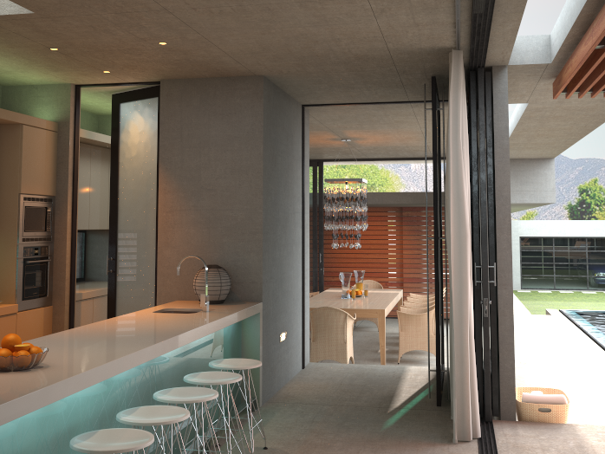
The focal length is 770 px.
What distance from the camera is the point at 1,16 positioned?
4.90 meters

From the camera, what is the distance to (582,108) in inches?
353

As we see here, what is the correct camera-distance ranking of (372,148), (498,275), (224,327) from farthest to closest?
1. (372,148)
2. (498,275)
3. (224,327)

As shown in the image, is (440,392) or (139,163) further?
(139,163)

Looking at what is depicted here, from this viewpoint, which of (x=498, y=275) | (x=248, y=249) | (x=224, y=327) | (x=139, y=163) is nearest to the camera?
(x=224, y=327)

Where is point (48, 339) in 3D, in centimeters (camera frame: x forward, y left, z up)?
(469, 153, -67)

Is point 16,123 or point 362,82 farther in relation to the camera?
point 362,82

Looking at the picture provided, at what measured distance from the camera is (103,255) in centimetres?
944

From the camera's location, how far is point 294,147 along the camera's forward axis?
27.0ft

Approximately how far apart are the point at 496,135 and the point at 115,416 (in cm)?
388

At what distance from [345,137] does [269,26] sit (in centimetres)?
678

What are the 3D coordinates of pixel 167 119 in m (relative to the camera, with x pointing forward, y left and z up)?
(7.09, 1.26, 1.00)

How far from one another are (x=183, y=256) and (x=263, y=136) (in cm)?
132

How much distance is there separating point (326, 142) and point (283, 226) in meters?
5.15

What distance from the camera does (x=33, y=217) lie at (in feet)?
22.8

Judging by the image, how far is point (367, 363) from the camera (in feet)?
34.9

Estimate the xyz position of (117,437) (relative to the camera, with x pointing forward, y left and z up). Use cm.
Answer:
(363, 85, -97)

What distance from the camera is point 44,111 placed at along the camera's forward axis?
7.34 metres

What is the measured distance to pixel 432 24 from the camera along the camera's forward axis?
5135 mm

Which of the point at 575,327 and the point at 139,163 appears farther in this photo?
the point at 575,327

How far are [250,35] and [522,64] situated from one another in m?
2.47

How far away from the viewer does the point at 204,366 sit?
588 centimetres

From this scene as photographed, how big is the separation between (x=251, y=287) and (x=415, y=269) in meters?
12.7
